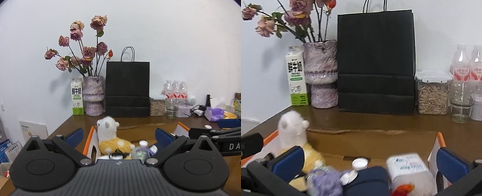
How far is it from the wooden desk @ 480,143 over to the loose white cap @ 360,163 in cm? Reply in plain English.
Roughly 29.5 cm.
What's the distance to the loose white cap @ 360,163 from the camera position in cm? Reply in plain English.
Around 38.7 cm.
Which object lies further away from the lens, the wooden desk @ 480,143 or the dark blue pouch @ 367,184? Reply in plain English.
It's the wooden desk.
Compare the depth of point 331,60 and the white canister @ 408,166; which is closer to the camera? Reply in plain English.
The white canister @ 408,166, I think.
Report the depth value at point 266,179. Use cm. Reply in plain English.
About 7.0 cm.
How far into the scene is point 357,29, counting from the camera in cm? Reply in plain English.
It's 62.3 cm away.
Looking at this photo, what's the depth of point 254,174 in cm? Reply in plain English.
Approximately 7.2 cm.
